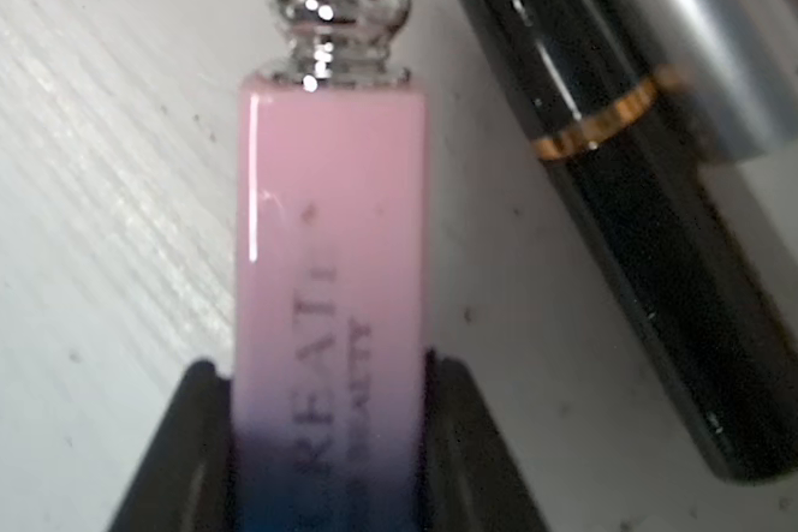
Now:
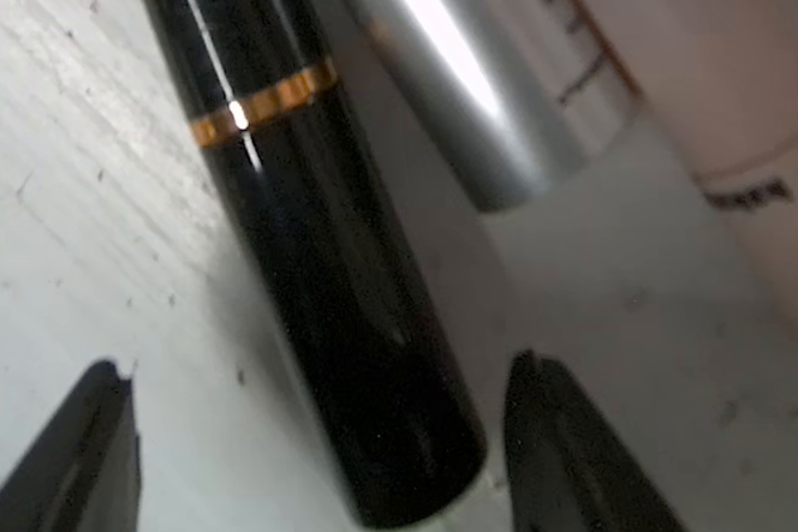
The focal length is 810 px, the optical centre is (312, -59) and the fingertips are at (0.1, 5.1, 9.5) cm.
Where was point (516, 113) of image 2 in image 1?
[759, 80]
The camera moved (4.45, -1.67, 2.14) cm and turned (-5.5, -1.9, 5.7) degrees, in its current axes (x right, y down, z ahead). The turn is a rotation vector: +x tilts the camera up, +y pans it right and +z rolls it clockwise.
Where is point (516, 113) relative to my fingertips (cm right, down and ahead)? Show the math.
In image 1: (759, 80)
Lens distortion: small
Without the rotation = (759, 80) rotated by (5.5, 1.9, -5.7) degrees = (798, -44)
Parallax in x = 798 - 516 = 282 px
Pixels from centre = 798 - 312 = 486 px
Depth = (focal length × move right - pixels from centre × move ahead) / parallax = (810 × 4.45 - 486 × 2.14) / 282 = (3604.5 - 1040.04) / 282 = 2564.46 / 282 = 9.1 cm
Right of the camera = (x - centre x) × depth / focal length = (516 - 312) × 9.1 / 810 = 2.3 cm
Down from the camera = (y - centre y) × depth / focal length = (113 - (-59)) × 9.1 / 810 = 1.9 cm
Offset = (right, down, depth) - fingertips = (2.3, 1.9, 9.1) - (0.1, 5.1, 9.5) = (2.2, -3.2, -0.4) cm
Between the fingers? no
